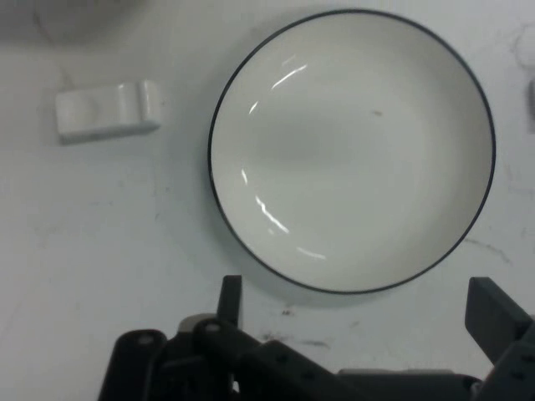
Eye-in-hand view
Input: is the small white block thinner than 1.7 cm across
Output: No
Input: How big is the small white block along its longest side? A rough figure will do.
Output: 7 cm
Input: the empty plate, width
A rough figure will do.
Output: 18 cm
